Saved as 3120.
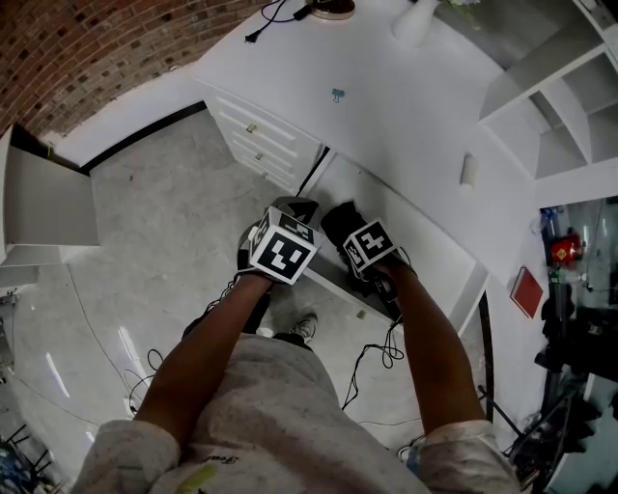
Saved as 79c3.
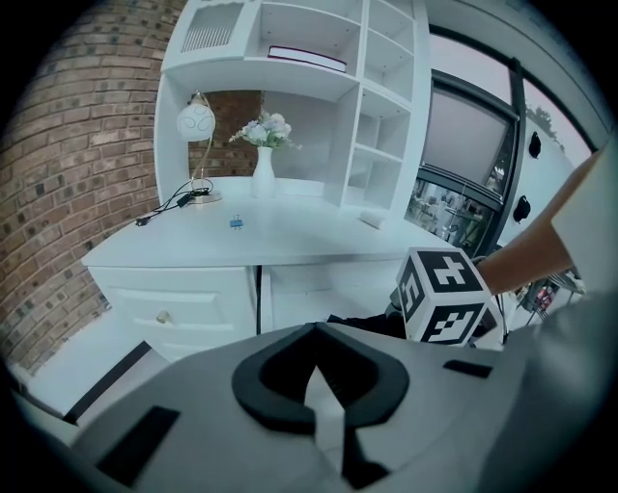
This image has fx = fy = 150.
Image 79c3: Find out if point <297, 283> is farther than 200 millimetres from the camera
Yes.
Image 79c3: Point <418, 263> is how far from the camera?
Approximately 116 millimetres.
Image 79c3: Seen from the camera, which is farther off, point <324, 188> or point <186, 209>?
Point <324, 188>.
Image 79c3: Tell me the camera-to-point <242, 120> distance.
Approximately 738 millimetres.
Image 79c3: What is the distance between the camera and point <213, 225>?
Approximately 286 millimetres.
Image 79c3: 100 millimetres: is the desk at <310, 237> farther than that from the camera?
Yes.
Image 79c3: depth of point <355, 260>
Approximately 256 millimetres.
